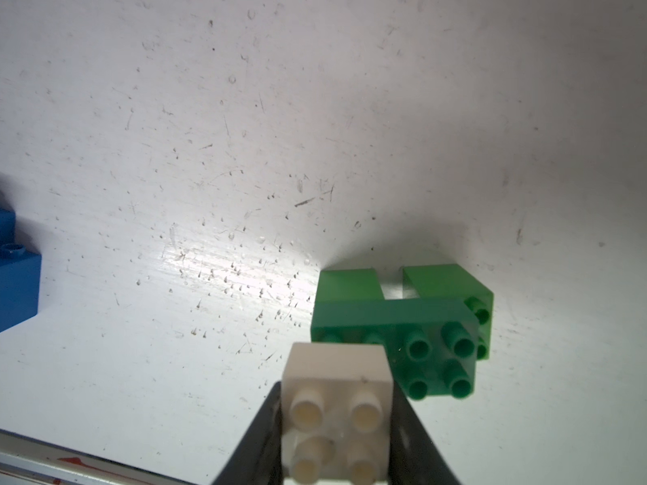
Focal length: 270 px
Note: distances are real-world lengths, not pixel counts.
the spot at 504,17 ↔ the spot at 422,314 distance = 13.5 cm
the white brick @ 337,423 ↔ the spot at 432,26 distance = 15.9 cm
the spot at 599,430 ↔ the spot at 474,250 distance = 15.0 cm
the spot at 585,428 ↔ the spot at 368,74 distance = 24.8 cm
larger camera distance the spot at 585,428 or the white brick @ 337,423 = the spot at 585,428
the spot at 504,17 z distance from camera = 12.4 cm
depth at the spot at 432,26 = 12.6 cm
